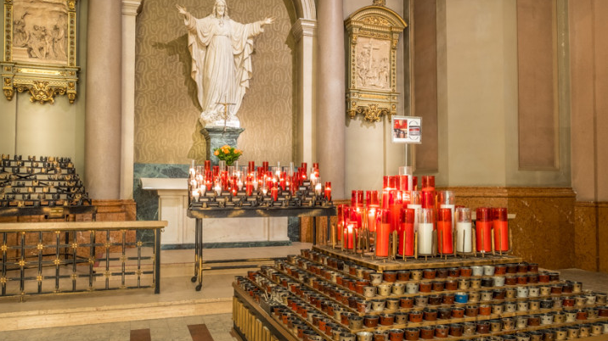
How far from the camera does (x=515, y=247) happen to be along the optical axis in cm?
633

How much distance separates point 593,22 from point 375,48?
3.22 meters

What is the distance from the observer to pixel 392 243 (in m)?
2.44

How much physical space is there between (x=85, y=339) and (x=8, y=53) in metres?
4.67

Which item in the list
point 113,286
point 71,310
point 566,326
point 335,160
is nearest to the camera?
point 566,326

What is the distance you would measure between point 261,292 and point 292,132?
5.41 metres

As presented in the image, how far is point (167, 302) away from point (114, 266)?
1.42 m

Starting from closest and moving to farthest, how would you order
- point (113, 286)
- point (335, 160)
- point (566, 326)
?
1. point (566, 326)
2. point (113, 286)
3. point (335, 160)

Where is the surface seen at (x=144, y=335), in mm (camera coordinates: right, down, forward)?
(-1294, 1342, 3609)

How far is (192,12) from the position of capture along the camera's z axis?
7.56 meters

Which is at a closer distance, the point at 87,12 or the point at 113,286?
the point at 113,286

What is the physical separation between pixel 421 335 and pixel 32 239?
5842 millimetres

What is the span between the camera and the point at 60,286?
4650 millimetres

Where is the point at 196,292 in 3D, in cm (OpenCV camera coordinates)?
(-109, 124, 453)

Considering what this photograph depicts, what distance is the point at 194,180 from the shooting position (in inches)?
184

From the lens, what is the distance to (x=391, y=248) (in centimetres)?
247

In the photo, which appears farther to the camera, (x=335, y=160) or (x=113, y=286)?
(x=335, y=160)

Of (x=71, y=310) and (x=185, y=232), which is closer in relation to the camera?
(x=71, y=310)

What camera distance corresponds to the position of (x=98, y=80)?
6.36m

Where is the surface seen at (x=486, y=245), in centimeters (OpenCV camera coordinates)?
(106, 44, 263)

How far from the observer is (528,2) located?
6.79 metres

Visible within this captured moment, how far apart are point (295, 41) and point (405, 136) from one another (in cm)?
343

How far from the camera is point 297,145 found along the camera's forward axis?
26.3ft
